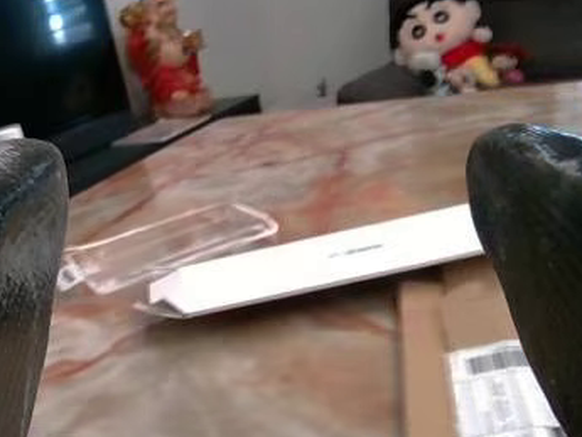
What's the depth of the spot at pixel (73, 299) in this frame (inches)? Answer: 21.2
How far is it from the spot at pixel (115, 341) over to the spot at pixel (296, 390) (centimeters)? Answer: 14.9
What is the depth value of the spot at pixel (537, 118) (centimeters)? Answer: 82.8
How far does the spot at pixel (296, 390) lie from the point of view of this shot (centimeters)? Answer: 37.7
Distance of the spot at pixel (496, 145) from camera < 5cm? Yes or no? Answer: No.
